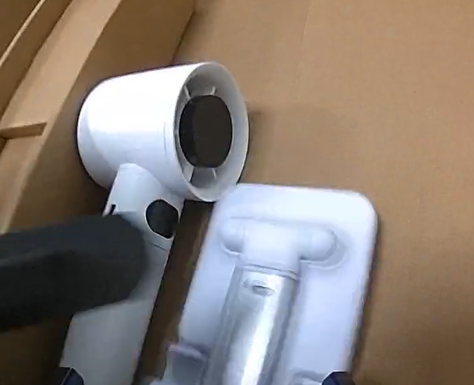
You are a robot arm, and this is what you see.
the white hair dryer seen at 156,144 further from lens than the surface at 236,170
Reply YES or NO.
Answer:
NO.
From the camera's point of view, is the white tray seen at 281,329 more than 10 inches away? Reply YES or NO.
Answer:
NO.
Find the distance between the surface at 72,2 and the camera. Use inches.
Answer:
10.1 inches.
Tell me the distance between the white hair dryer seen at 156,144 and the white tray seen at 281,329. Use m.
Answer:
0.080 metres.
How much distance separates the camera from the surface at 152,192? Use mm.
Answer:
160 millimetres.
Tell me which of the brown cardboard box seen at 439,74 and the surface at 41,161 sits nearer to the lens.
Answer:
The surface at 41,161.
